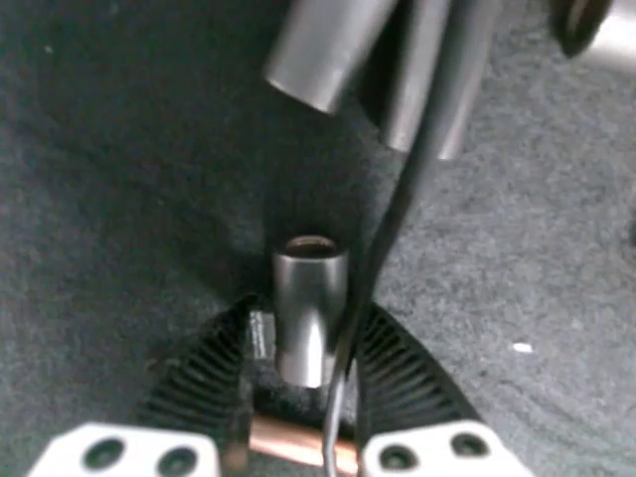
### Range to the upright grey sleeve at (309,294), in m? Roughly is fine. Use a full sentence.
The camera's distance to the upright grey sleeve at (309,294) comes out to 0.11 meters.

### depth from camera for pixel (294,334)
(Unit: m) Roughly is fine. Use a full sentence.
In this image, the depth of pixel (294,334) is roughly 0.12 meters.

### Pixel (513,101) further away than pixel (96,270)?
nope

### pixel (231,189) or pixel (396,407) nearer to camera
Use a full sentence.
Measured from the camera, the closer of pixel (231,189) and pixel (396,407) is pixel (396,407).

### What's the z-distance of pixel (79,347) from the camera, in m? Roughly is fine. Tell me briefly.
The z-distance from the camera to pixel (79,347) is 0.15 meters.

